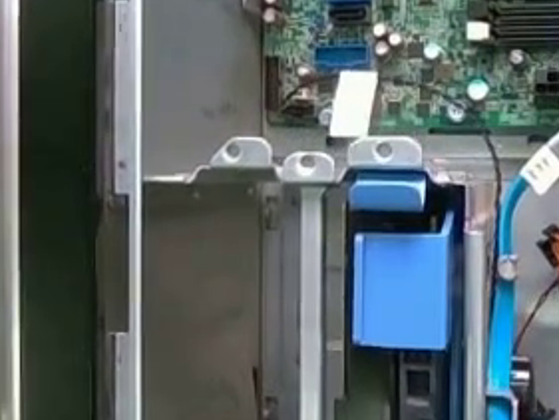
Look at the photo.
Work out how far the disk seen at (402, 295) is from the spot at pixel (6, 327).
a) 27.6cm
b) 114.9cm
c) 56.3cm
a
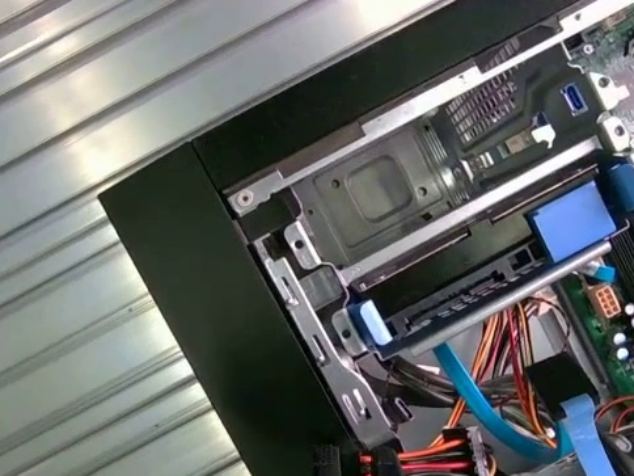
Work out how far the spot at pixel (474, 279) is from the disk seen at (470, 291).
0.5cm
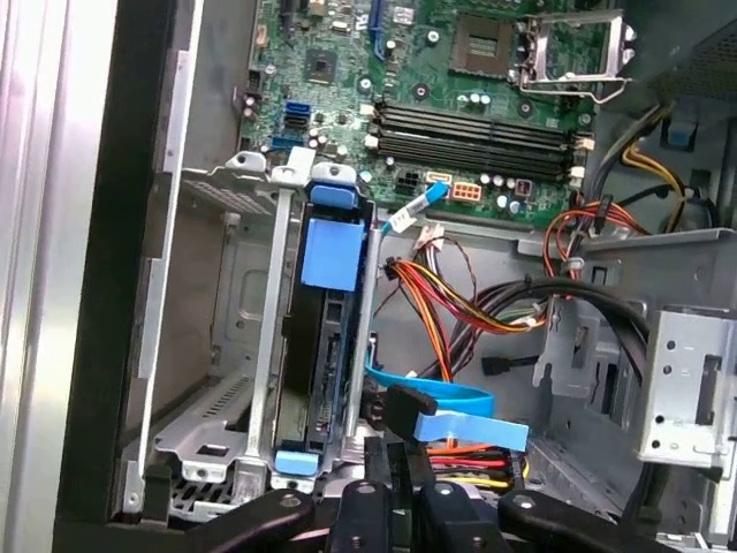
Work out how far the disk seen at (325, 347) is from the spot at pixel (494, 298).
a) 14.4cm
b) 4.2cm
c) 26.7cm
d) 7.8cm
a
